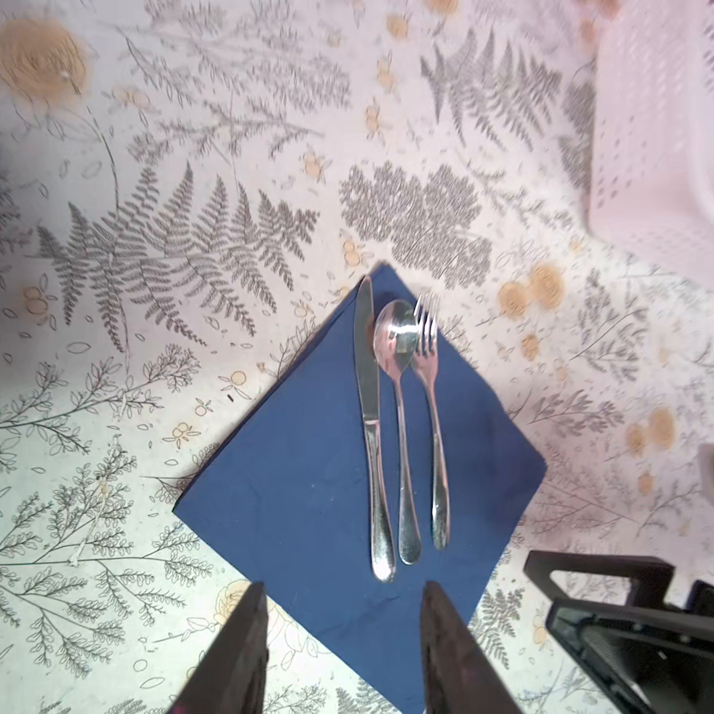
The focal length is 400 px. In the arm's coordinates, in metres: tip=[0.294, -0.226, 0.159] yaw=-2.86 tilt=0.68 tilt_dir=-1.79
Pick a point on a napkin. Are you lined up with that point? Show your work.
Napkin: at (273, 504)
Where the gripper would land if it went straight down: (249, 498)
Gap right in the picture ≈ 0.014 m
Gap up in the picture ≈ -0.004 m
Picture right, in the arm's axes = (cos(yaw), sin(yaw)) = (cos(-2.86), sin(-2.86)) = (-0.961, -0.278)
Picture up, in the arm's axes = (-sin(yaw), cos(yaw)) = (0.278, -0.961)
Move = gap right × picture right + gap up × picture up = 0.014 × (-0.961, -0.278) + (-0.004) × (0.278, -0.961) = (-0.015, 0.000) m
New position = tip + move = (0.294, -0.226) + (-0.015, 0.000) = (0.279, -0.226) m
Distance to move = √((-0.015)² + 0.000²) = 0.015 m
Lined up (within 0.02 m)? 0.015 < 0.02, so yes
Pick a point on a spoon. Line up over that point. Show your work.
Spoon: at (396, 325)
Where the gripper would land if it went straight down: (249, 498)
Gap right in the picture ≈ 0.092 m
Gap up in the picture ≈ 0.100 m
Picture right, in the arm's axes = (cos(yaw), sin(yaw)) = (cos(-2.86), sin(-2.86)) = (-0.961, -0.278)
Picture up, in the arm's axes = (-sin(yaw), cos(yaw)) = (0.278, -0.961)
Move = gap right × picture right + gap up × picture up = 0.092 × (-0.961, -0.278) + 0.100 × (0.278, -0.961) = (-0.061, -0.122) m
New position = tip + move = (0.294, -0.226) + (-0.061, -0.122) = (0.233, -0.348) m
Distance to move = √((-0.061)² + (-0.122)²) = 0.136 m
Lined up to begin with (within 0.02 m)? 0.136 ≥ 0.02, so no
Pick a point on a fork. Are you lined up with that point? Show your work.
Fork: at (424, 360)
Where the gripper would land if it went straight down: (249, 498)
Gap right in the picture ≈ 0.120 m
Gap up in the picture ≈ 0.081 m
Picture right, in the arm's axes = (cos(yaw), sin(yaw)) = (cos(-2.86), sin(-2.86)) = (-0.961, -0.278)
Picture up, in the arm's axes = (-sin(yaw), cos(yaw)) = (0.278, -0.961)
Move = gap right × picture right + gap up × picture up = 0.120 × (-0.961, -0.278) + 0.081 × (0.278, -0.961) = (-0.093, -0.111) m
New position = tip + move = (0.294, -0.226) + (-0.093, -0.111) = (0.201, -0.337) m
Distance to move = √((-0.093)² + (-0.111)²) = 0.145 m
Lined up (within 0.02 m)? 0.145 ≥ 0.02, so no
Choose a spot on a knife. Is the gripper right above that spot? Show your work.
Knife: at (365, 306)
Where the gripper would land if it went straight down: (249, 498)
Gap right in the picture ≈ 0.073 m
Gap up in the picture ≈ 0.113 m
Picture right, in the arm's axes = (cos(yaw), sin(yaw)) = (cos(-2.86), sin(-2.86)) = (-0.961, -0.278)
Picture up, in the arm's axes = (-sin(yaw), cos(yaw)) = (0.278, -0.961)
Move = gap right × picture right + gap up × picture up = 0.073 × (-0.961, -0.278) + 0.113 × (0.278, -0.961) = (-0.039, -0.129) m
New position = tip + move = (0.294, -0.226) + (-0.039, -0.129) = (0.255, -0.355) m
Distance to move = √((-0.039)² + (-0.129)²) = 0.135 m
Lined up (within 0.02 m)? 0.135 ≥ 0.02, so no
